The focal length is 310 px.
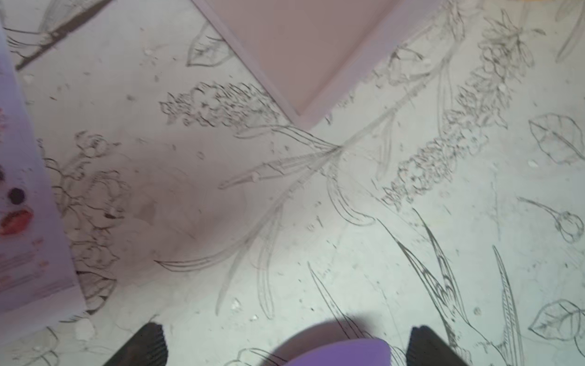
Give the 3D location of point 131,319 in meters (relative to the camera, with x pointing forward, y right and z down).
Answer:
(0.191, -0.096, 0.076)

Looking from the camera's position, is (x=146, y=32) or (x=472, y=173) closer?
(x=146, y=32)

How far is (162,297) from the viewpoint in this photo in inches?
7.62

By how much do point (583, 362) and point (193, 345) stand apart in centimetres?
26.5

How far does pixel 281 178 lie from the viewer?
8.02 inches

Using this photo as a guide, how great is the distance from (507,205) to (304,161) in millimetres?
146

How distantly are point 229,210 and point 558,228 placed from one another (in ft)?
0.757

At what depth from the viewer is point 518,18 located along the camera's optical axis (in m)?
0.226

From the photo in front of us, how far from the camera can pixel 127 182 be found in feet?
0.631

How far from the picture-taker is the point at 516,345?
220mm

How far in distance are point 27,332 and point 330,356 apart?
177 millimetres

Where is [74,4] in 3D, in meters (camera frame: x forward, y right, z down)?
(0.190, -0.137, -0.105)

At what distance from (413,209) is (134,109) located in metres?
0.191

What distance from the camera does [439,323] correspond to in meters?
0.214

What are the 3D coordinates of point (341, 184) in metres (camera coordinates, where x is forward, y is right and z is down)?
(0.208, 0.032, 0.000)

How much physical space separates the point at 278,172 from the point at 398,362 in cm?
13.9

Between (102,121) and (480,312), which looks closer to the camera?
(102,121)

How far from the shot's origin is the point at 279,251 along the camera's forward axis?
0.203 meters

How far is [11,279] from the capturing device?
0.602 feet

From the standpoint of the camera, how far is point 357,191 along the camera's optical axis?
210 millimetres

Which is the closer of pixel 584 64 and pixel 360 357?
pixel 360 357
